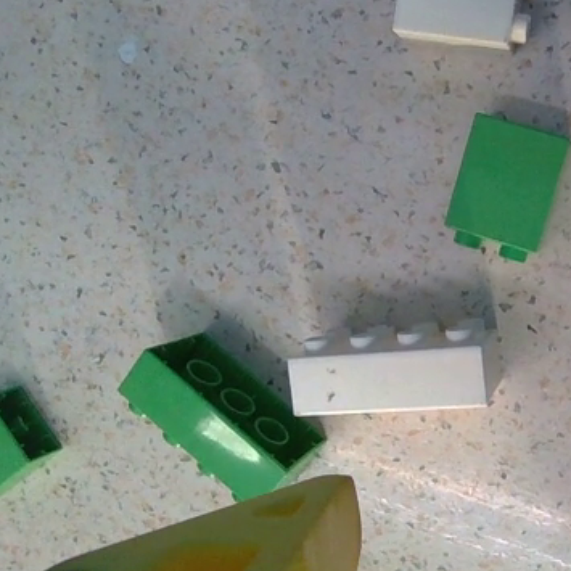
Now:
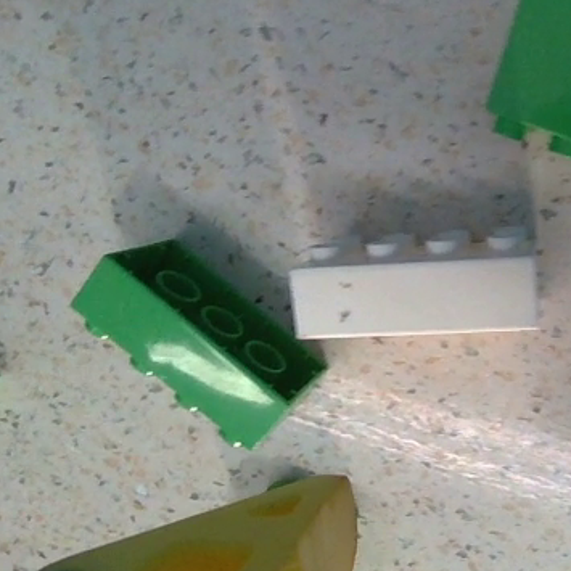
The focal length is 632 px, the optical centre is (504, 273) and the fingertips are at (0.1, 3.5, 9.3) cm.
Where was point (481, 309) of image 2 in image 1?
[444, 390]
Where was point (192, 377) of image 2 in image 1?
[211, 448]
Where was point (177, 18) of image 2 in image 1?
[209, 158]
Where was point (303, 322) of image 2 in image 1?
[297, 402]
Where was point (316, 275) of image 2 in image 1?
[307, 364]
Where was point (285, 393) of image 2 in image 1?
[285, 461]
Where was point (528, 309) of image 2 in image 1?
[481, 390]
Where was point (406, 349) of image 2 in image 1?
[391, 423]
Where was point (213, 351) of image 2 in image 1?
[227, 427]
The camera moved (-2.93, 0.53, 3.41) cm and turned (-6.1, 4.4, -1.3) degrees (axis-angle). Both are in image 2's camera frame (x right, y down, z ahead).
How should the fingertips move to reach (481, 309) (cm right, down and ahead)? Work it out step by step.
Match in image 1: (444, 390)
Lens distortion: small
Without the rotation = (444, 390) rotated by (6.1, -4.4, 1.3) degrees = (394, 320)
Disparity in x = 394 - 481 = -87 px
Pixels from centre = 394 - 504 = -110 px
Depth = (focal length * move right - pixels from centre * move ahead) / disparity = (632 * (-2.93) - (-110) * 3.41) / (-87) = (-1851.76 - (-375.1)) / (-87) = -1476.66 / (-87) = 17.0 cm
Right of the camera = (x - centre x) * depth / focal length = (481 - 504) * 17.0 / 632 = -0.6 cm
Down from the camera = (y - centre y) * depth / focal length = (309 - 273) * 17.0 / 632 = 1.0 cm
Offset = (right, down, depth) - fingertips = (-0.6, 1.0, 17.0) - (0.1, 3.5, 9.3) = (-0.7, -2.5, 7.7) cm
Would closing now pinch that exact spot? no
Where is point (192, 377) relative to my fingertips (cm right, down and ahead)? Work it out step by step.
Match in image 1: (211, 448)
Lens distortion: small
Without the rotation = (211, 448) rotated by (6.1, -4.4, 1.3) degrees = (154, 375)
Disparity in x = 154 - 192 = -38 px
Pixels from centre = 154 - 504 = -350 px
Depth = (focal length * move right - pixels from centre * move ahead) / disparity = (632 * (-2.93) - (-350) * 3.41) / (-38) = (-1851.76 - (-1193.5)) / (-38) = -658.26 / (-38) = 17.3 cm
Right of the camera = (x - centre x) * depth / focal length = (192 - 504) * 17.3 / 632 = -8.5 cm
Down from the camera = (y - centre y) * depth / focal length = (377 - 273) * 17.3 / 632 = 2.8 cm
Offset = (right, down, depth) - fingertips = (-8.5, 2.8, 17.3) - (0.1, 3.5, 9.3) = (-8.6, -0.7, 8.0) cm
Would closing now pinch that exact spot? no
